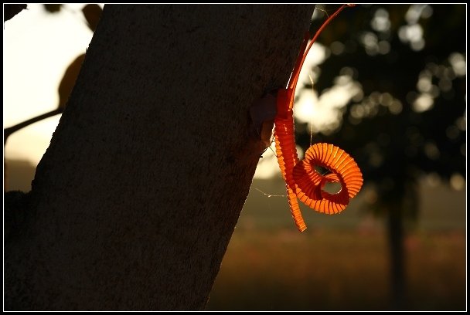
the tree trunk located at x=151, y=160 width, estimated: 16.0cm
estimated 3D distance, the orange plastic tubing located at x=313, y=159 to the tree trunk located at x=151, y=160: 16.9cm
